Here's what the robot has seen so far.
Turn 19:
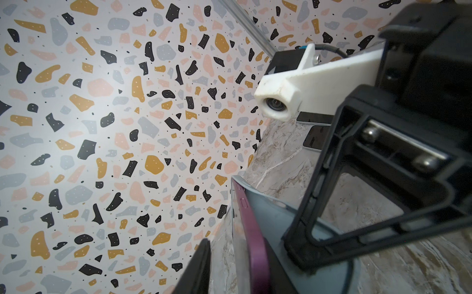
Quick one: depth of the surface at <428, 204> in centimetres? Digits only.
6.8

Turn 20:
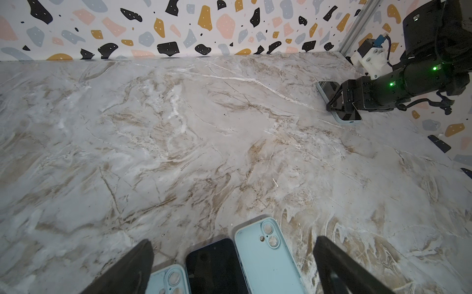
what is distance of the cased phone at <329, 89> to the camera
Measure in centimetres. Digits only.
48.1

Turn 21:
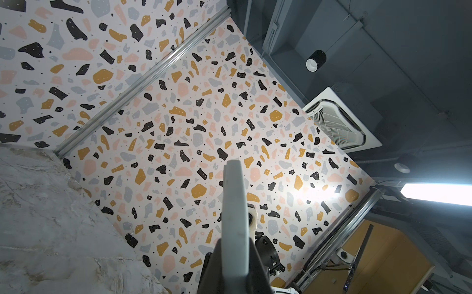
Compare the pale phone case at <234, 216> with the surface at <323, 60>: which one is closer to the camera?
pale phone case at <234, 216>

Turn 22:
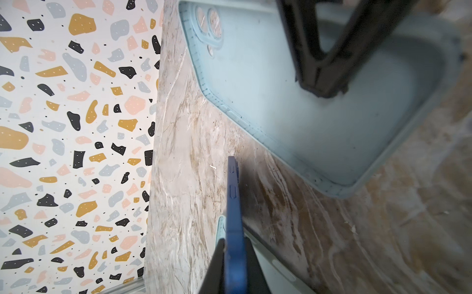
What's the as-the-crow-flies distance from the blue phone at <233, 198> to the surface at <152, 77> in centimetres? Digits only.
58.1

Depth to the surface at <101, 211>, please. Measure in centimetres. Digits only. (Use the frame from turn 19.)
51.8

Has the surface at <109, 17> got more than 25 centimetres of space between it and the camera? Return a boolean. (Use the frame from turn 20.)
true

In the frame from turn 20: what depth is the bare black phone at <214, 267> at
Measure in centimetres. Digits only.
22.7

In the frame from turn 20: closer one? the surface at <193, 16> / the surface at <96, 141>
surface at <96, 141>

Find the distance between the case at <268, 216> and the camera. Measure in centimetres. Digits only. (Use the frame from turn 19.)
11.0

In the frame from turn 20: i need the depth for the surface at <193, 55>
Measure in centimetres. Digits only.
50.9

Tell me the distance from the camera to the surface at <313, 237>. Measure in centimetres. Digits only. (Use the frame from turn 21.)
74.5

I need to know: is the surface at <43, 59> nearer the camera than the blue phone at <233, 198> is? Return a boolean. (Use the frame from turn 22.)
false

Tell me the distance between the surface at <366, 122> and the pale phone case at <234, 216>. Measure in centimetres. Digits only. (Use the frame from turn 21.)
269.8

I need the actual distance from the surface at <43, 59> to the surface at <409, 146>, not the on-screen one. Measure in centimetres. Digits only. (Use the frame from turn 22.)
67.8

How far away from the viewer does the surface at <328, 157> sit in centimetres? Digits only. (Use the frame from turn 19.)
8.8

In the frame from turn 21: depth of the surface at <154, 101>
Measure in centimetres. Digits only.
74.8

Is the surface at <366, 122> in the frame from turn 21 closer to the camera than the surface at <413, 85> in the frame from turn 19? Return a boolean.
false

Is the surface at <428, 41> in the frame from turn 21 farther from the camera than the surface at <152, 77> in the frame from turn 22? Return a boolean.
true

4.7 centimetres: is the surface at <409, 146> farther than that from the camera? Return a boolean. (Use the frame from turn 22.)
true

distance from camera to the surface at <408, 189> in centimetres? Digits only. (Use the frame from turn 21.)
60.4

